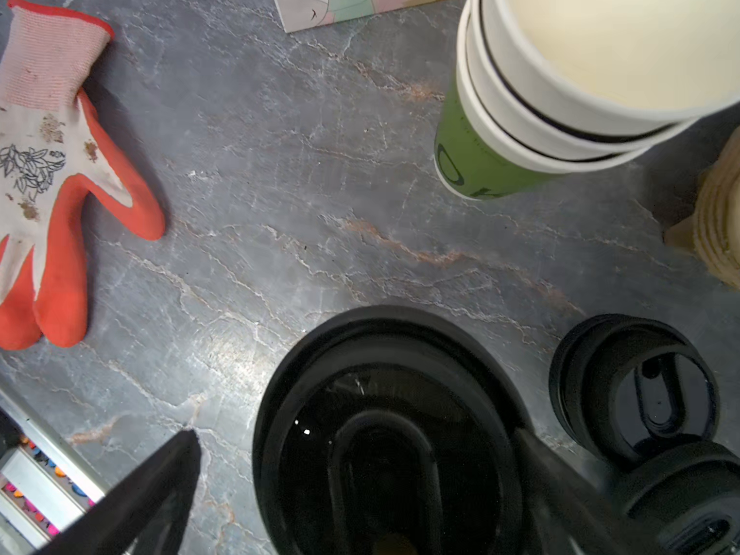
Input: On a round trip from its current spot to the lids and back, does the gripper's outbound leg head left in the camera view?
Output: no
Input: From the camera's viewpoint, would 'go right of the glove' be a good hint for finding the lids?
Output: yes
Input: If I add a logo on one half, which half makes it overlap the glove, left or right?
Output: left
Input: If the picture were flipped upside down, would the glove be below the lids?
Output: yes
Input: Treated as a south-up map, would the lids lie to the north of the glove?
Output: yes
